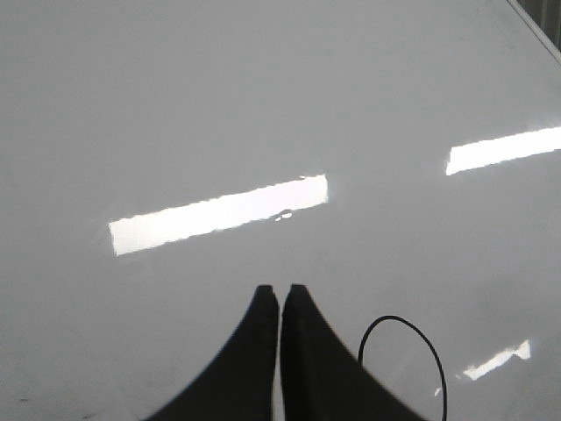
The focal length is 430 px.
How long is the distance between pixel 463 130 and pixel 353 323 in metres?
0.257

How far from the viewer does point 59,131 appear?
305mm

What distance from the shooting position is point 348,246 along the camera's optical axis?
32.8cm

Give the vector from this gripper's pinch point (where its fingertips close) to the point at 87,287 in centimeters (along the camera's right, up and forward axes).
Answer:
(-11.4, -2.3, 14.1)

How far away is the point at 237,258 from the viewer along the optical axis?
29.5cm

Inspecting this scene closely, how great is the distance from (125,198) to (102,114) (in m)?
0.075

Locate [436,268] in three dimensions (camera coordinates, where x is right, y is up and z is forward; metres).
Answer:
(0.123, -0.060, 0.344)

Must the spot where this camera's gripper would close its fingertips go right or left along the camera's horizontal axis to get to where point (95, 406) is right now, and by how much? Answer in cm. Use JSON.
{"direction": "left", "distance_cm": 9.7}

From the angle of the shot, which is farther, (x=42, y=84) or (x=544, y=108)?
(x=544, y=108)

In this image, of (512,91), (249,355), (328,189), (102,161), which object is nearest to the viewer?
(249,355)

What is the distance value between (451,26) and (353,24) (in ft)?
0.492

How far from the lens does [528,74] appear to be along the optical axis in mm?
544

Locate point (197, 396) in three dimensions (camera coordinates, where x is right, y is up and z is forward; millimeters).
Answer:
(-13, -31, 66)

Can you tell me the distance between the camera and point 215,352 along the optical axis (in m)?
0.262

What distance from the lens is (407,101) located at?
448 millimetres

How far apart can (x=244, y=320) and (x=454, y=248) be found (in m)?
0.309

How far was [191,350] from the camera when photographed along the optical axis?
257 millimetres

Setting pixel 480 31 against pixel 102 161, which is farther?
pixel 480 31

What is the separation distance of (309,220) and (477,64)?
33.8 cm

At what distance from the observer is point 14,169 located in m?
0.281

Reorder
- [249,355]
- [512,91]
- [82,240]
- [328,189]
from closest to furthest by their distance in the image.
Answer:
[249,355]
[82,240]
[328,189]
[512,91]

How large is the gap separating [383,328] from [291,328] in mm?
232

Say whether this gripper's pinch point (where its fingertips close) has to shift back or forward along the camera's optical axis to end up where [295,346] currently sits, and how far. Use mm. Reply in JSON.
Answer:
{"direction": "back", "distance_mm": 32}

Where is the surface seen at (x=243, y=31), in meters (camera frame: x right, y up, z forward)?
(-0.037, 0.160, 0.428)

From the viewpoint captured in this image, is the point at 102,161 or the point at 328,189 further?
the point at 328,189

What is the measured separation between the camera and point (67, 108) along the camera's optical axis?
1.042 ft

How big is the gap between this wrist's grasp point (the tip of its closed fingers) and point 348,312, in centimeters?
19.5
